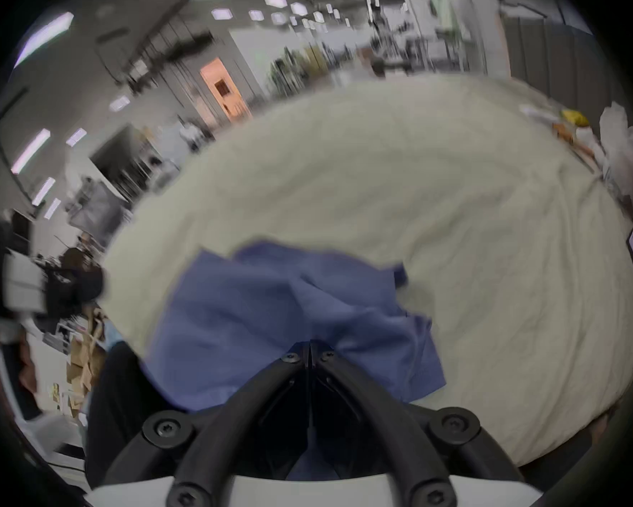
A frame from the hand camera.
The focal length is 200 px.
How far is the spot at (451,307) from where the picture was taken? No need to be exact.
Approx. 12 centimetres.
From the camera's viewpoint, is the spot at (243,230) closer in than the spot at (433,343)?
No.
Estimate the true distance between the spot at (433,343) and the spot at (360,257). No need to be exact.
Approx. 9 centimetres.
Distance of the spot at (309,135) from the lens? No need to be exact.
Approx. 39 centimetres.
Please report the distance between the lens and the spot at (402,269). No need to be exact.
Approx. 15 centimetres.
